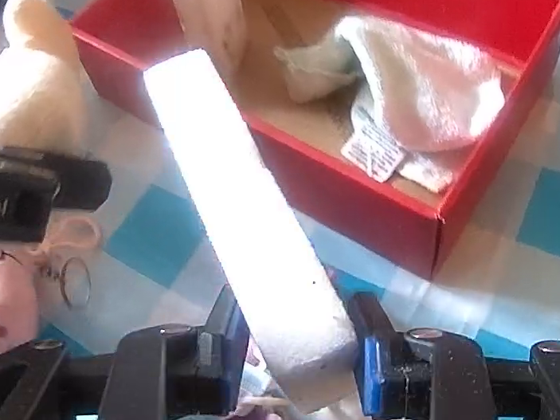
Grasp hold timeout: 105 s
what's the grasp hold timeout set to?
The grasp hold timeout is 105 s.
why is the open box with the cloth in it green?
It's not green, it's red
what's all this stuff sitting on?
A blue and white checkered cloth
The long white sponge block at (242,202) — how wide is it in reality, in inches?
0.7 inches
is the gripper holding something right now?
Yes, a long white block
